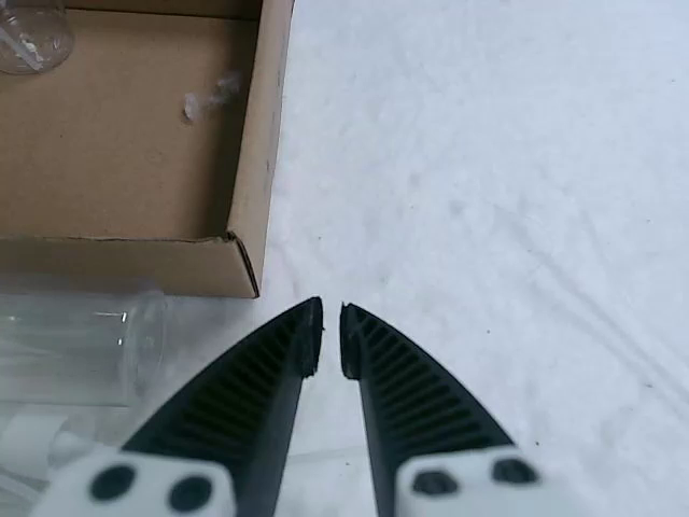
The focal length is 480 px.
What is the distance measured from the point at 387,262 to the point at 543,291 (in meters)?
0.067

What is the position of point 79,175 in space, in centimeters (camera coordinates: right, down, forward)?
(-12.0, -3.7, 21.4)

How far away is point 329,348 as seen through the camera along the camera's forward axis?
18.9 centimetres

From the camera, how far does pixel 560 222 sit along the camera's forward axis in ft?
0.730

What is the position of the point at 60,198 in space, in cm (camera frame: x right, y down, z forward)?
(-12.5, -2.6, 20.8)

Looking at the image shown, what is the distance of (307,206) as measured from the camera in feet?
0.710

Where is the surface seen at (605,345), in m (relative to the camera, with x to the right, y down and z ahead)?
(0.103, 0.035, 0.199)

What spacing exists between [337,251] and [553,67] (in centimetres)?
16.5

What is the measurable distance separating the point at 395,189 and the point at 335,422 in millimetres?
106

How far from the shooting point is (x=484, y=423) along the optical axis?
0.298ft

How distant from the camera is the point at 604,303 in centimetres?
20.7

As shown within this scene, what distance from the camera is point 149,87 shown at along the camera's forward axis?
0.238m

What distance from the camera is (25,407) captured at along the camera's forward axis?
0.171m

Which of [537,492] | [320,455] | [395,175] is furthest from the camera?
[395,175]

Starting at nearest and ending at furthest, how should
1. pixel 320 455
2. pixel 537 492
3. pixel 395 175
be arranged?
pixel 537 492
pixel 320 455
pixel 395 175

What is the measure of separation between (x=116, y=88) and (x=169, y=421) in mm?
202

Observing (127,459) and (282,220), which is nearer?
(127,459)

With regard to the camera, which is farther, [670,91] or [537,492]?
[670,91]

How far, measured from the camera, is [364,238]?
0.211 m

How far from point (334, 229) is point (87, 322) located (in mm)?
103

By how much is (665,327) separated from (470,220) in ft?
0.301

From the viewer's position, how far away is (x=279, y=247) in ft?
0.678
